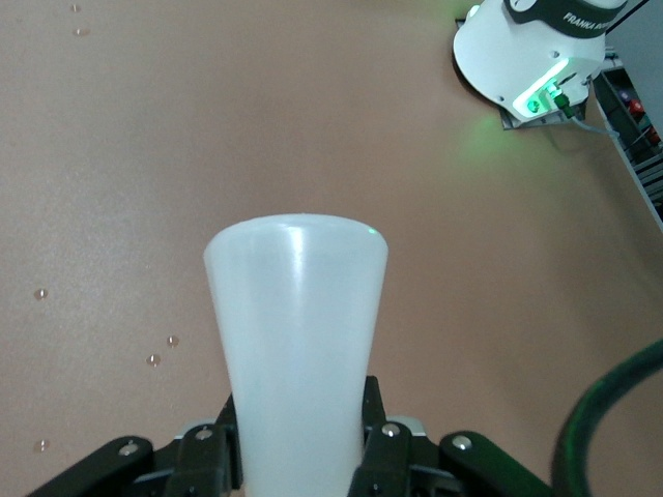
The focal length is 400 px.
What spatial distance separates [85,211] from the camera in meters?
0.33

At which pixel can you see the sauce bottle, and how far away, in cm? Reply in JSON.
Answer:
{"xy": [298, 331], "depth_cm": 12.2}

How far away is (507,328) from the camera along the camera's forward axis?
1.393 ft

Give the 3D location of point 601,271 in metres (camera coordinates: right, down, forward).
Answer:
(0.334, 0.027, 0.497)

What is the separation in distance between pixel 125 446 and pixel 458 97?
1.737ft

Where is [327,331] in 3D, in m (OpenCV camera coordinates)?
(-0.002, 0.025, 0.123)

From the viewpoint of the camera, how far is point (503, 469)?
0.10 metres

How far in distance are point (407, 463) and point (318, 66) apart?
45.2 cm

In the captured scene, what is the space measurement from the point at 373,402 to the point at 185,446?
6.0cm

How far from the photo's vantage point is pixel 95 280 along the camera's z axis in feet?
1.04

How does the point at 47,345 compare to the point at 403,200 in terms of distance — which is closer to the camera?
the point at 47,345

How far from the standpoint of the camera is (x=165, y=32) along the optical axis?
414 mm

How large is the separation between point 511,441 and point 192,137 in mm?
425

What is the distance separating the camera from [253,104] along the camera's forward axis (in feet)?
1.37

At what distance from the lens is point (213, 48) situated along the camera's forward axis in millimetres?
426

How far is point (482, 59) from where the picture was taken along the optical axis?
0.50 meters

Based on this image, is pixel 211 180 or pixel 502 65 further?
pixel 502 65

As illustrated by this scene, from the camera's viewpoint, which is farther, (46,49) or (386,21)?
(386,21)
